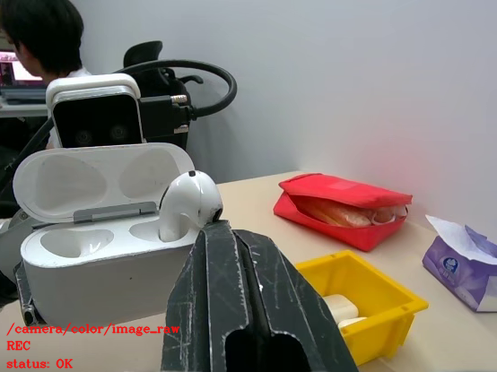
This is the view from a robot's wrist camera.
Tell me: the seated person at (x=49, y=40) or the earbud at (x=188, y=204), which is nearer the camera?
earbud
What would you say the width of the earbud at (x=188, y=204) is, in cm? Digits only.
1.5
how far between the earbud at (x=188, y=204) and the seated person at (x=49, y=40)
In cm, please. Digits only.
102.7
